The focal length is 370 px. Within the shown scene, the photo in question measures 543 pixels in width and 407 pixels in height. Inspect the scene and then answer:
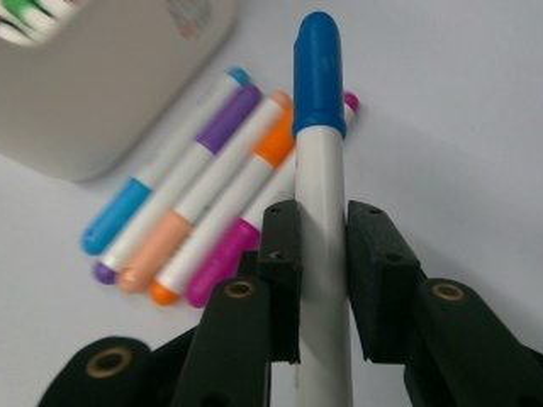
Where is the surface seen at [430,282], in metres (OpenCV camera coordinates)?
(0.031, 0.016, 0.071)

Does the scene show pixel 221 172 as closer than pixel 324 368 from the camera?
No

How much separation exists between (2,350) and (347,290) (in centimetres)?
20.8

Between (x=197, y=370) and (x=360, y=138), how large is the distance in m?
0.17

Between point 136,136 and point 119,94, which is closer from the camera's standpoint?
point 119,94

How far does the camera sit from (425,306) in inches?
2.59

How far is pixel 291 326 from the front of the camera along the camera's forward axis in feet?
0.25

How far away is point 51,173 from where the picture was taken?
0.21 m

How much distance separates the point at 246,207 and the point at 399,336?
12.3cm

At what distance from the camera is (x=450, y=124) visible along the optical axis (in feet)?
0.62

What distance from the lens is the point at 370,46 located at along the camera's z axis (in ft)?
0.72

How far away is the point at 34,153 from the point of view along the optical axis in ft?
0.62

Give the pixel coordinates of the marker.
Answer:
[319,185]

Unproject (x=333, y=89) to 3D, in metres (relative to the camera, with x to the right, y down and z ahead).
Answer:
(0.022, -0.041, 0.130)

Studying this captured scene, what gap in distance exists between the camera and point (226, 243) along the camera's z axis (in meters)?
0.18

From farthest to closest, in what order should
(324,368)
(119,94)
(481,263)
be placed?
1. (119,94)
2. (481,263)
3. (324,368)

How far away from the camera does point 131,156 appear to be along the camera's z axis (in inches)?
9.13

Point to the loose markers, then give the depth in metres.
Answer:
[195,204], 0.194 metres

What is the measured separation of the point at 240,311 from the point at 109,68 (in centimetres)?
16.5
